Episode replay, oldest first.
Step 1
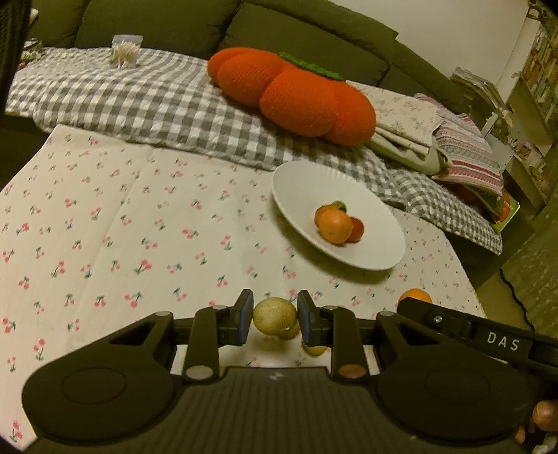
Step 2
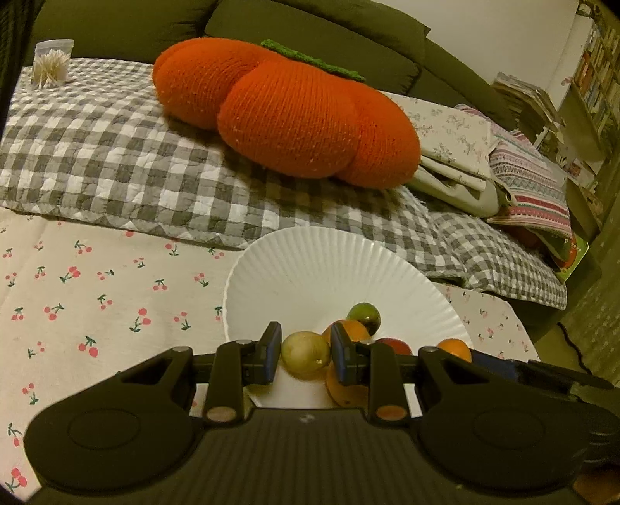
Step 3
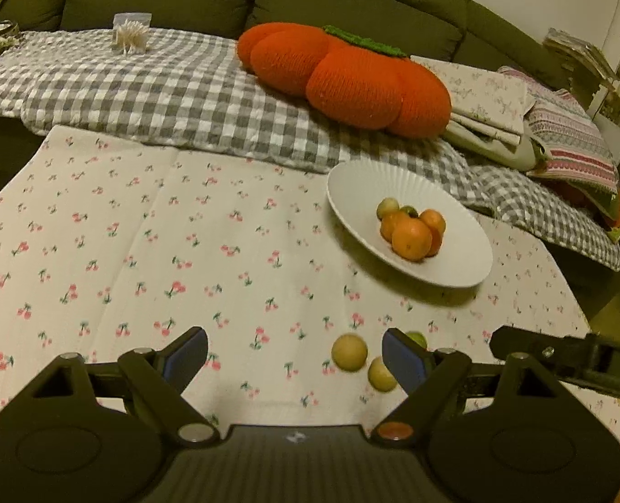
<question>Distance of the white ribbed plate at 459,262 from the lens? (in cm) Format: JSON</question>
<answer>{"answer_cm": 36.1}</answer>
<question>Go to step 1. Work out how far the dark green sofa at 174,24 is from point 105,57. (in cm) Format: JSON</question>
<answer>{"answer_cm": 25.5}</answer>
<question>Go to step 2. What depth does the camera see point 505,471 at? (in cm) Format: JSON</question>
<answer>{"answer_cm": 3.4}</answer>
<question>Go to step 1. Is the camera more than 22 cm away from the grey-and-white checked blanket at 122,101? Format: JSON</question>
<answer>{"answer": true}</answer>
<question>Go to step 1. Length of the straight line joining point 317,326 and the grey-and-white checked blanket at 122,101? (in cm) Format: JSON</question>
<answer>{"answer_cm": 41.7}</answer>
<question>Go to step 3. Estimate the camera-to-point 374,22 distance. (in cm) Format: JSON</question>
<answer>{"answer_cm": 75.6}</answer>
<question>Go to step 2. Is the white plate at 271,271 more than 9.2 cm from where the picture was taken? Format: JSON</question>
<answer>{"answer": true}</answer>
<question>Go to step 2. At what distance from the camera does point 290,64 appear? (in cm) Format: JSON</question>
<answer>{"answer_cm": 24.0}</answer>
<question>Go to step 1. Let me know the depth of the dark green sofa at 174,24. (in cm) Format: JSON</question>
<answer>{"answer_cm": 59.2}</answer>
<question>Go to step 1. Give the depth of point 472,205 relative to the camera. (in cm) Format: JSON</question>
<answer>{"answer_cm": 71.3}</answer>
